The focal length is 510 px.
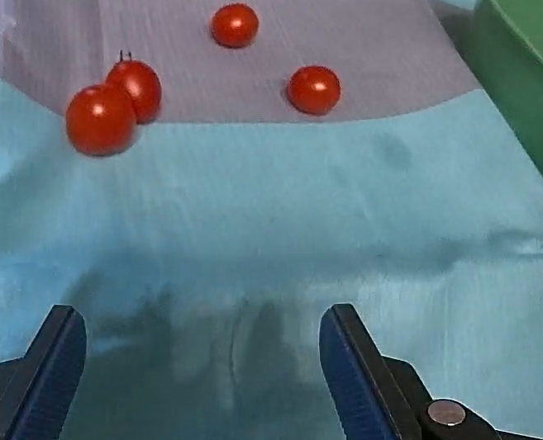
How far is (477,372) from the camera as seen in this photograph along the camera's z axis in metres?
0.190

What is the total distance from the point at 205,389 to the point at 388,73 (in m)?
0.238

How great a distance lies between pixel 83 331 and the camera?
0.112 meters

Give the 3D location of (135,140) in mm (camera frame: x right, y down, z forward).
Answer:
(-63, -37, 229)

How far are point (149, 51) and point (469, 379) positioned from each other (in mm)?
233

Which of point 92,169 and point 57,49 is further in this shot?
point 57,49

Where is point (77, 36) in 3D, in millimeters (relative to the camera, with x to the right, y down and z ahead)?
(-103, -99, 247)

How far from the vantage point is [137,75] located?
8.80 inches

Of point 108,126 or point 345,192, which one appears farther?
point 345,192

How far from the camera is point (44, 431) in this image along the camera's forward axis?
0.267 feet

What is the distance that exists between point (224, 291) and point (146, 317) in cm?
3.1

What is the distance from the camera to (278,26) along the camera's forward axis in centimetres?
32.0

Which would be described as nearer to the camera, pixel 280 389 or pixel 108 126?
pixel 280 389

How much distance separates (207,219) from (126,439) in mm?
102

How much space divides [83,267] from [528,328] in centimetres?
18.7

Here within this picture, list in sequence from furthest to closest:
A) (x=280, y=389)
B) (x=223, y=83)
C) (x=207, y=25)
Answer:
(x=207, y=25) → (x=223, y=83) → (x=280, y=389)

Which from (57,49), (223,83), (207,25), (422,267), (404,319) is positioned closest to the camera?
(404,319)

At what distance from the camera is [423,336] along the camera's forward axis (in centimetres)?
18.9

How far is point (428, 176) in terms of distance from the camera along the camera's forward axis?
274 mm

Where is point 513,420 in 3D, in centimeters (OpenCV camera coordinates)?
(10.4, 8.5, 18.6)

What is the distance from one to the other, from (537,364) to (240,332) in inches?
5.41

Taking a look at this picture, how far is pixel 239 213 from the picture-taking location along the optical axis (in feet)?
0.724

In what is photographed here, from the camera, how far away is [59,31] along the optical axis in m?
0.238
